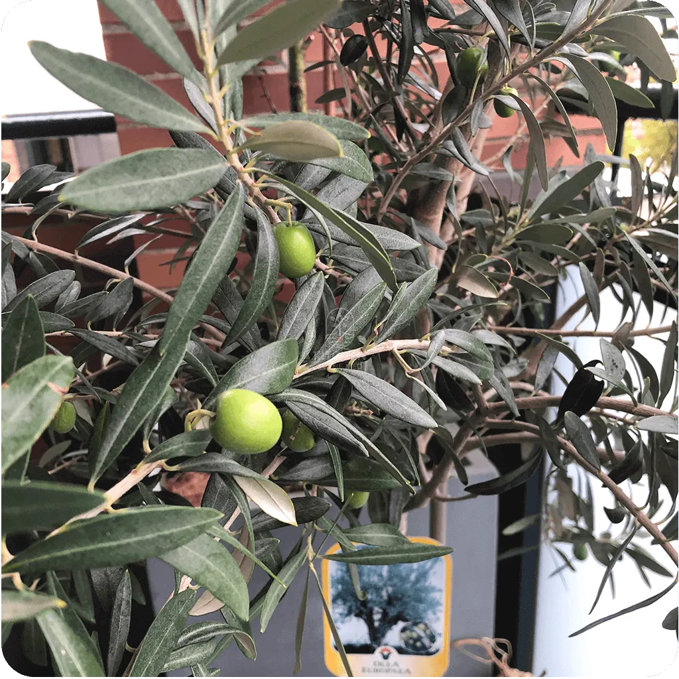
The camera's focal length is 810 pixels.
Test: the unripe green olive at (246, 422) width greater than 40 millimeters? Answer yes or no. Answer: No.
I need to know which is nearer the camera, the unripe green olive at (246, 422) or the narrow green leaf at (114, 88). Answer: When the unripe green olive at (246, 422) and the narrow green leaf at (114, 88) are compared by distance to the camera, the closer is the narrow green leaf.
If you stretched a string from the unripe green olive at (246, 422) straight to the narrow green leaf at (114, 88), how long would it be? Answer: Going straight from the unripe green olive at (246, 422) to the narrow green leaf at (114, 88) covers 106 millimeters.
